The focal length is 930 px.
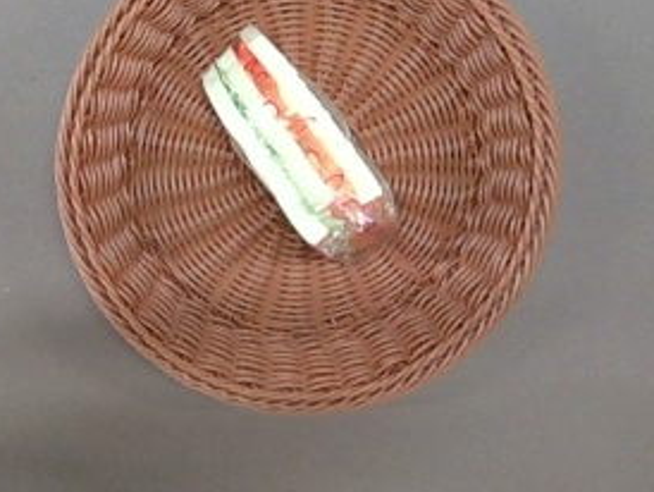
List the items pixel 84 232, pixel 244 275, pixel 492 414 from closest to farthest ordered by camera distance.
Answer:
pixel 84 232 < pixel 244 275 < pixel 492 414

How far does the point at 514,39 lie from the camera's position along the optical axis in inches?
21.32

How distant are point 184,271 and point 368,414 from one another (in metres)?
0.158

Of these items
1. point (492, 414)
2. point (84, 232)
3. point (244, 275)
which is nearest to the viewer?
point (84, 232)

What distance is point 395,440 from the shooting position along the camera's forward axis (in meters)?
0.633

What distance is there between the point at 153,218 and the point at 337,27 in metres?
0.164

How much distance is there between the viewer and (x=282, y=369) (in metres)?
0.581

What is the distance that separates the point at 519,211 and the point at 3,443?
37.0 cm

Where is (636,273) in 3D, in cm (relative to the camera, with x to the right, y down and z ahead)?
(19.7, 1.8, 62.9)

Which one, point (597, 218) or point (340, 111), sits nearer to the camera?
point (340, 111)

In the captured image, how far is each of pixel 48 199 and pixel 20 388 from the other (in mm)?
131

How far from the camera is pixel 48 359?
0.603 meters

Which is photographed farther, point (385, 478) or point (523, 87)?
point (385, 478)

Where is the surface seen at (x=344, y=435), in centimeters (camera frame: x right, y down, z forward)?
(1.1, 12.9, 63.0)

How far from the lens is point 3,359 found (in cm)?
60.0

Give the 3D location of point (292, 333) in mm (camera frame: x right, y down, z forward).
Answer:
(-24, 57, 600)

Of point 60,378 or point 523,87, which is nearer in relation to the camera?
point 523,87

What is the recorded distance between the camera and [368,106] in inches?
22.55

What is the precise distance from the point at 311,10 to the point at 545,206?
0.182 m

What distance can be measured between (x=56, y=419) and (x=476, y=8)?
373 millimetres

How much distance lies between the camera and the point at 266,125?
51.1 cm

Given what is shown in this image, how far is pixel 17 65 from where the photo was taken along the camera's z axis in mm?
572

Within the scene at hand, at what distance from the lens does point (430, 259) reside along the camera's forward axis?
1.972 feet
